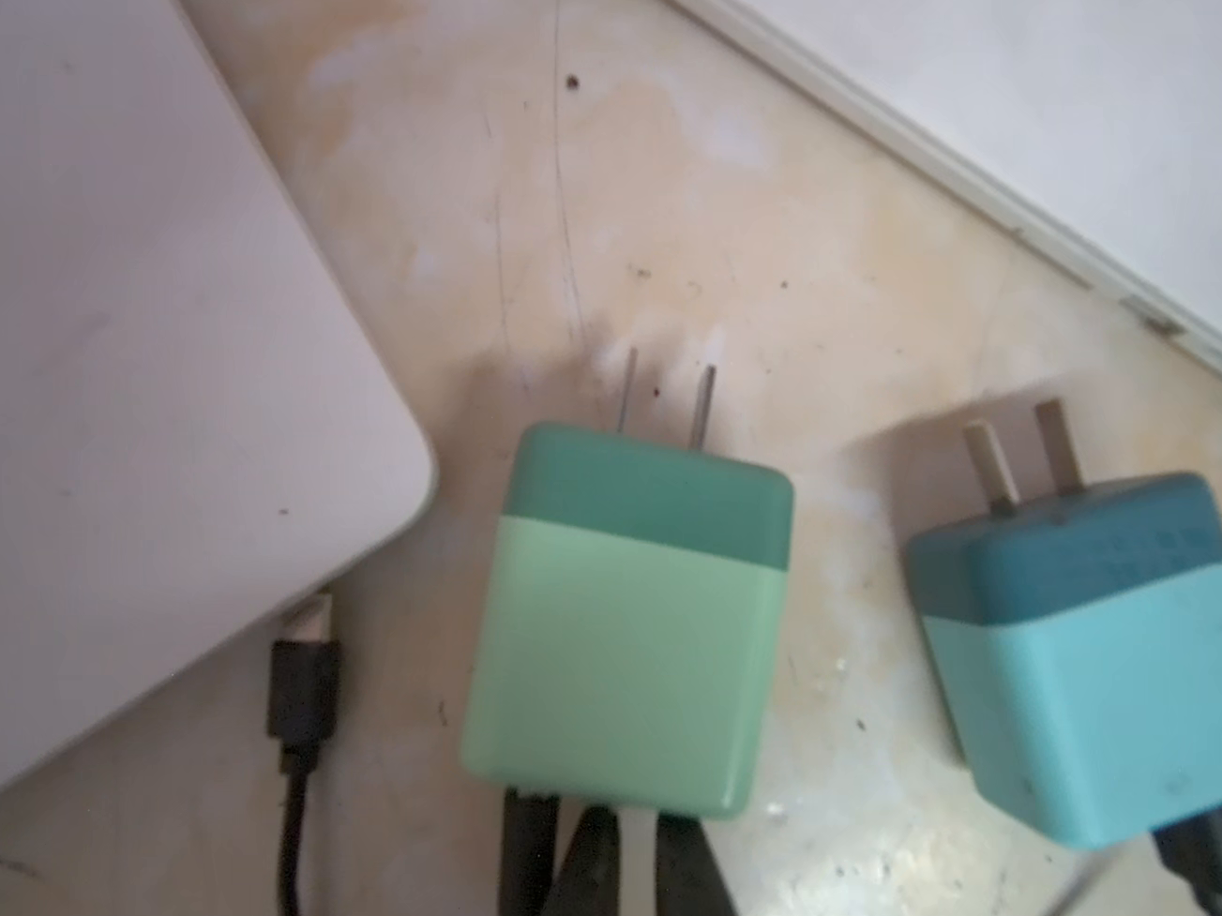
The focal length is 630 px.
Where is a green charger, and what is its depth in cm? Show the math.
Pixel: (626, 661)
Opposite edges: (493, 560), (781, 610)
Span in pixels = sqrt((781 - 493)^2 + (610 - 560)^2) = 292 px
Real span: about 4.0 cm
Depth = focal length * real span / span in pixels = 630 * 4.0 / 292 = 8.6 cm
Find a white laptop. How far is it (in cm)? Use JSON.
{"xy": [69, 427], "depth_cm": 9.3}
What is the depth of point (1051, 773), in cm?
9.2
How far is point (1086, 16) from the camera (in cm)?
11.3
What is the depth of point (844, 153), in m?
0.12
